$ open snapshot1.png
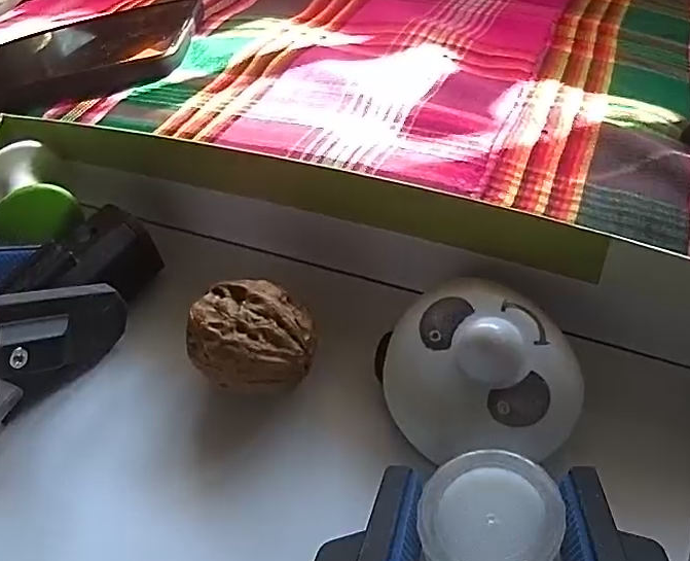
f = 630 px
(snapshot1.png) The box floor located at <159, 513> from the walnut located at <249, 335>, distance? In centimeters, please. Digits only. 4.5
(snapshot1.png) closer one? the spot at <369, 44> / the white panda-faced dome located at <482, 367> white panda-faced dome located at <482, 367>
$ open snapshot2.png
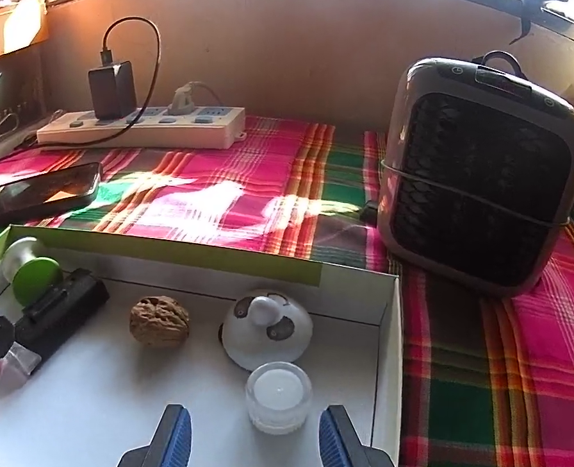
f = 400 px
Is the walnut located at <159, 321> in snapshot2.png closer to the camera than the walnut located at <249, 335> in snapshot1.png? No
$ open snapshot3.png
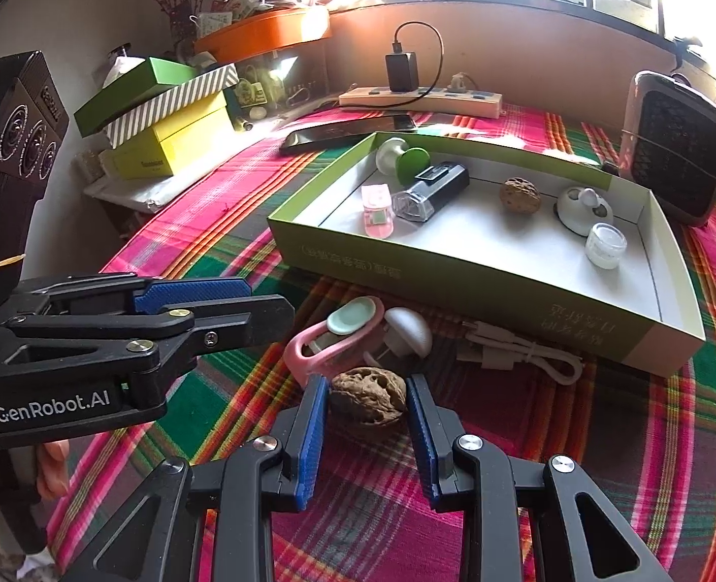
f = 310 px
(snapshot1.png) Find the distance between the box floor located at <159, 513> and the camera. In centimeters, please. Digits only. 13.1
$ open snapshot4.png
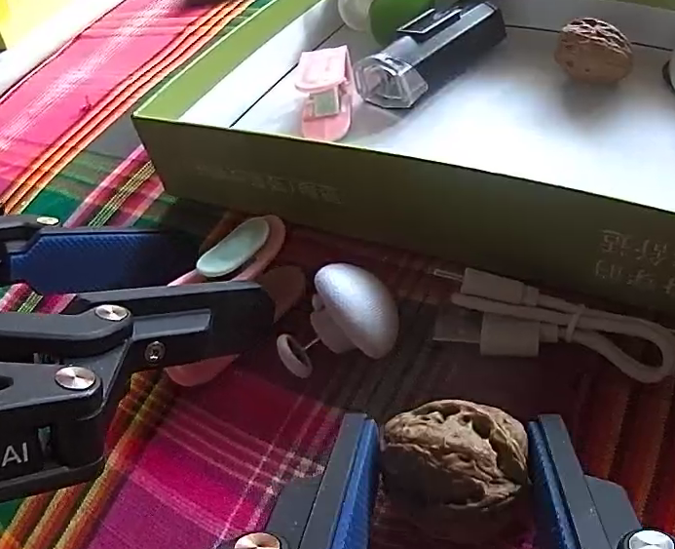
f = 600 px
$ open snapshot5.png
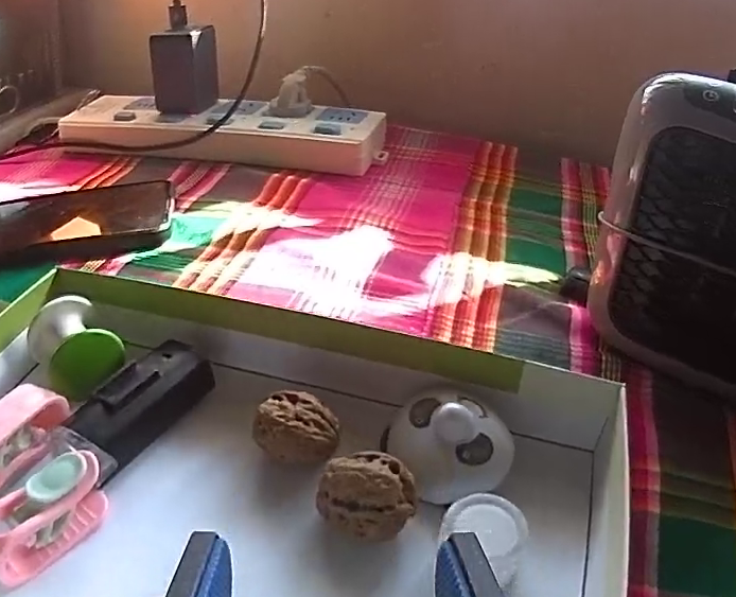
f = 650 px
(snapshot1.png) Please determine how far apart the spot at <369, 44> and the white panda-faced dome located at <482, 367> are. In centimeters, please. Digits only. 19.0
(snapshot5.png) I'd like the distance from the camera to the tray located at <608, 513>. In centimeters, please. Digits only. 18.9
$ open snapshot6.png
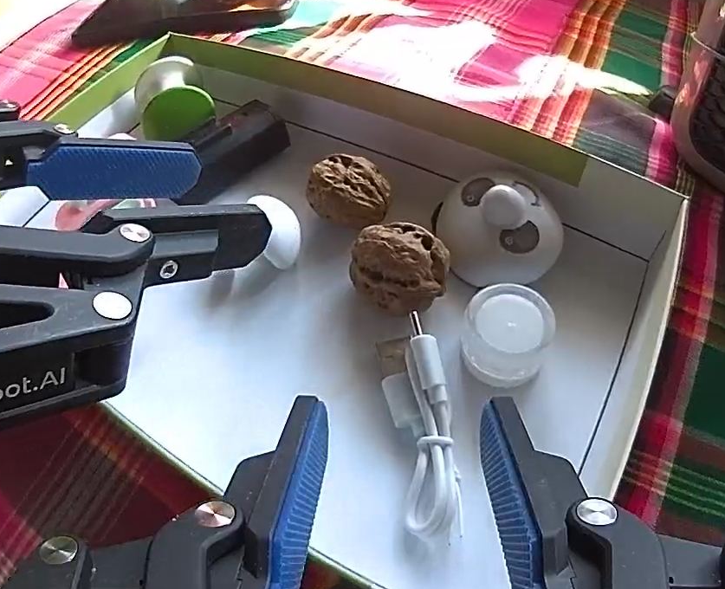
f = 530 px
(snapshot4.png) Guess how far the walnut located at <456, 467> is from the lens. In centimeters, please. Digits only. 10.1
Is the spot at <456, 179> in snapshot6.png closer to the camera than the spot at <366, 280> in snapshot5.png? Yes
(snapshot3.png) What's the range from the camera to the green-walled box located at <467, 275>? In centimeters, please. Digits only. 12.5
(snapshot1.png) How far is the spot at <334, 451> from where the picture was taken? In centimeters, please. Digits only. 13.7
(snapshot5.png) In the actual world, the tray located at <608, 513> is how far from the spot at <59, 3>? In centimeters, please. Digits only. 70.4
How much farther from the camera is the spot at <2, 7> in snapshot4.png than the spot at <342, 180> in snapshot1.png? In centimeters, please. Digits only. 26.7
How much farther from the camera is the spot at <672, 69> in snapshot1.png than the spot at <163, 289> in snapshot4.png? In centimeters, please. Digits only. 11.3
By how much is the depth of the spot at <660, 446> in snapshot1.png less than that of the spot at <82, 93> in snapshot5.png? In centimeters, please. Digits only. 51.4
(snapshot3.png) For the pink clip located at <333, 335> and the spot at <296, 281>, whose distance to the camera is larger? spot at <296, 281>
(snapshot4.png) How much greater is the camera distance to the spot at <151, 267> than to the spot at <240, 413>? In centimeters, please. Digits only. 2.7
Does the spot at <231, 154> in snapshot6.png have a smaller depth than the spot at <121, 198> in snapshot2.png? Yes
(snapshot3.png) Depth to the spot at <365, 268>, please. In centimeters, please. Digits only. 15.6
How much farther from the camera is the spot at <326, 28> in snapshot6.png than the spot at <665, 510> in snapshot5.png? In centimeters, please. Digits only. 6.8
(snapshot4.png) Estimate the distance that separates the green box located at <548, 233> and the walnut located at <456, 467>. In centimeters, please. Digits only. 6.1
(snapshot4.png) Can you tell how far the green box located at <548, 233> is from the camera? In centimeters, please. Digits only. 13.3
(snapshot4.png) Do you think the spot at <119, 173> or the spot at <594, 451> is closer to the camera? spot at <594, 451>
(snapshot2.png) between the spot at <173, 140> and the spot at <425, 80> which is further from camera spot at <173, 140>
